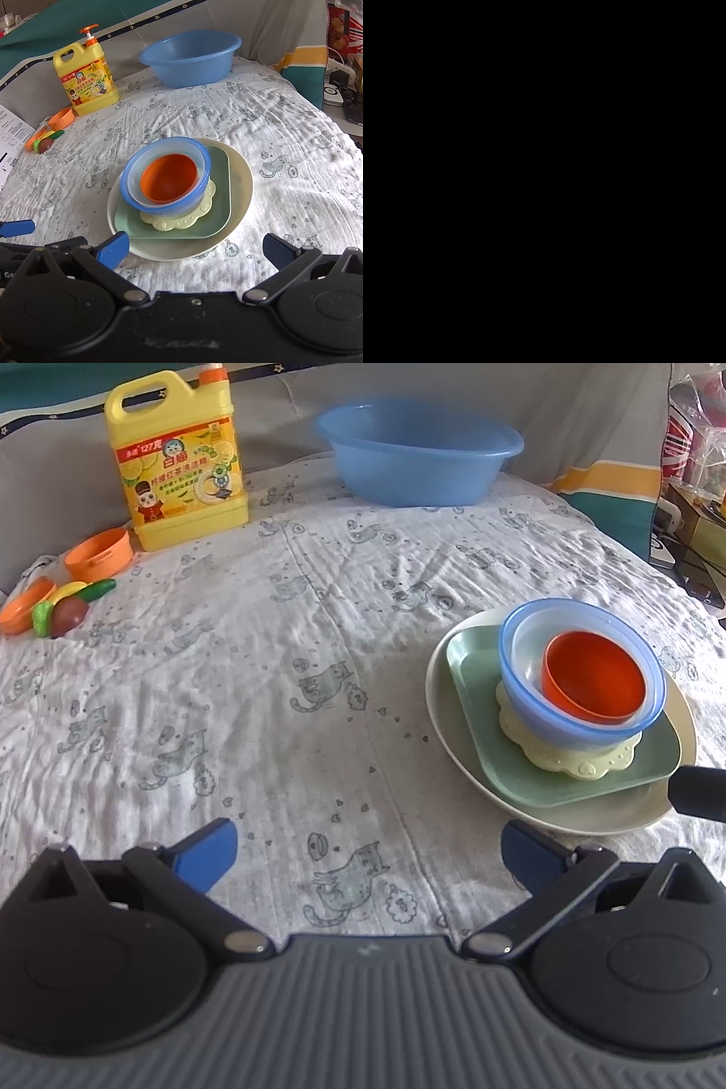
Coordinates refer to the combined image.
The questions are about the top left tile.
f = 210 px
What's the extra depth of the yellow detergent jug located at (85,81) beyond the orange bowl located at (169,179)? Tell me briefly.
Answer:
The yellow detergent jug located at (85,81) sits 25.0 centimetres further back.
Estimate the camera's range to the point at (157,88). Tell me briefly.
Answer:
It's roughly 53.5 centimetres from the lens.
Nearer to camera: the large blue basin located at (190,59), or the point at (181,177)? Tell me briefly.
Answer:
The point at (181,177) is in front.
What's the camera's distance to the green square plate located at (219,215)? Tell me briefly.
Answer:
The depth is 21.7 centimetres.
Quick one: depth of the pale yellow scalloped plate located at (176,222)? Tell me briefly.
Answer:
Somewhere near 22.8 centimetres.
